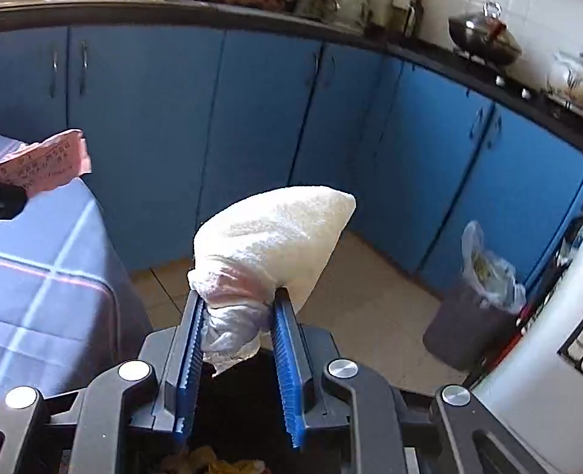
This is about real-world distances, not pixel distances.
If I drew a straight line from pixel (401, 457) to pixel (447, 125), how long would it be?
It's about 1253 millimetres.
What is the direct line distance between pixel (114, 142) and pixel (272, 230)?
Looks like 764 millimetres.
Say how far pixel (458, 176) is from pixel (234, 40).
Roughly 830 millimetres.
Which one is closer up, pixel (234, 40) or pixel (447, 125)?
Pixel (234, 40) is the nearer one.
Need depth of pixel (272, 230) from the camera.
Depth: 119 millimetres.
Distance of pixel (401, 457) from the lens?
Looks like 56 millimetres.
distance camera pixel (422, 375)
Close to 1050 millimetres.
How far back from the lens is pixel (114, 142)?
746 millimetres.
